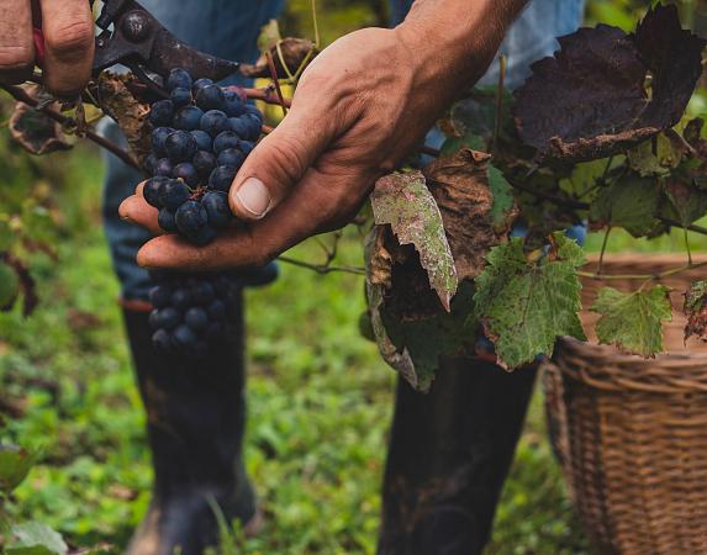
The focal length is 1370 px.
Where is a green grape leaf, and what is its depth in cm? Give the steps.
Location: (417, 227)
Opposite edges: (388, 175), (453, 295)
Size in the image = √((453 - 388)² + (295 - 175)²) = 136 px
True size ≈ 6.9 cm
Depth = focal length × true size / size in the image = 1370 × 6.9 / 136 = 69.5 cm
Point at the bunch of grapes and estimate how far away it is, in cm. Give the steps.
Location: (198, 154)
Opposite edges: (185, 237), (209, 79)
Size in the image = √((209 - 185)² + (237 - 79)²) = 160 px
True size ≈ 7.9 cm
Depth = focal length × true size / size in the image = 1370 × 7.9 / 160 = 67.6 cm
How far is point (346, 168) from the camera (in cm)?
70.0
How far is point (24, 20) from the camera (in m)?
0.662
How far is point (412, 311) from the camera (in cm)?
74.5
